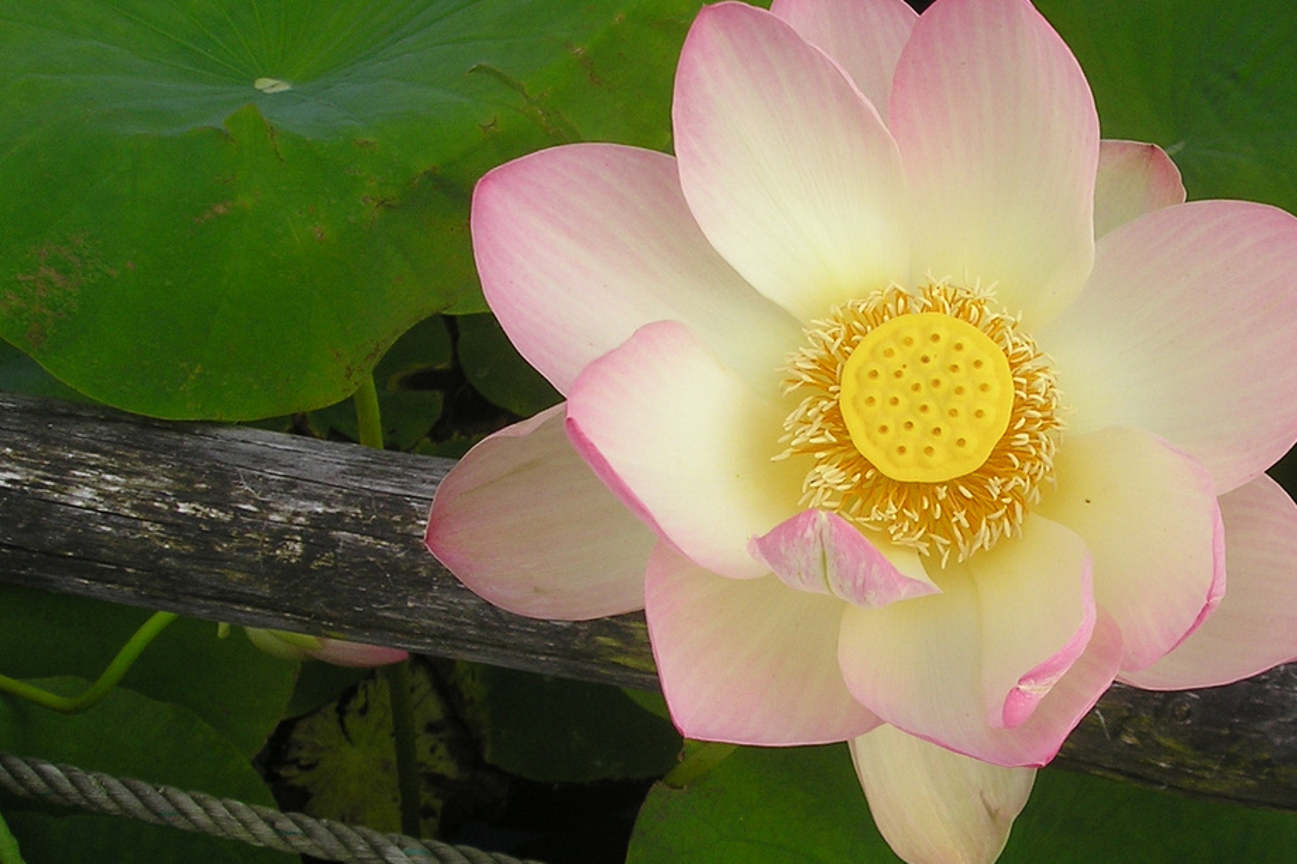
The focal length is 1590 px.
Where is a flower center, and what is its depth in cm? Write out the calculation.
Position in the image: (924, 417)
Endpoints: (811, 326), (1034, 505)
Apparent span = √((1034 − 811)² + (505 − 326)²) = 286 px
Real span ≈ 6.1 cm
Distance from the camera = focal length × real span ÷ apparent span = 1590 × 6.1 ÷ 286 = 33.9 cm
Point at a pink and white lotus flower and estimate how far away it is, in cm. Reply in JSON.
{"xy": [900, 399], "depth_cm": 33.1}
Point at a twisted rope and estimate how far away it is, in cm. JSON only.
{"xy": [299, 830], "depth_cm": 45.6}
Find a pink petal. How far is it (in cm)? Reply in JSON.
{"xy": [997, 150], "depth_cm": 33.1}
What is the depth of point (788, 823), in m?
0.438
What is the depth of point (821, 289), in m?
0.348
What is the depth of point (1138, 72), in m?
0.538
